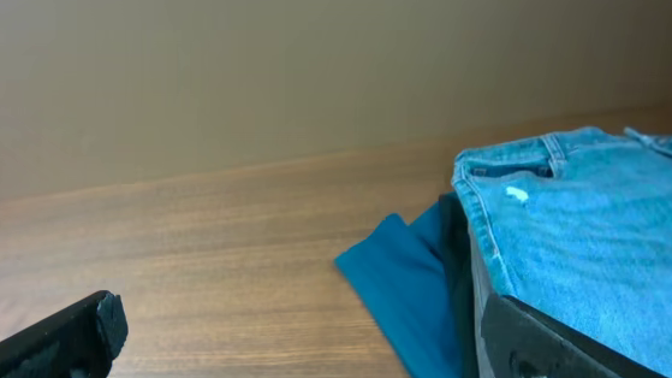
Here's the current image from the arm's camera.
Horizontally, the teal-blue cloth seen at <392, 265> is offset from the gripper to the right.
The lateral offset of the light blue denim jeans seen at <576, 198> from the gripper fingertips is 23.6 cm to the right.
To be level with the teal-blue cloth seen at <392, 265>, the gripper must still advance 21.4 cm.
The approach depth from the fingertips to the light blue denim jeans is about 22.7 cm.
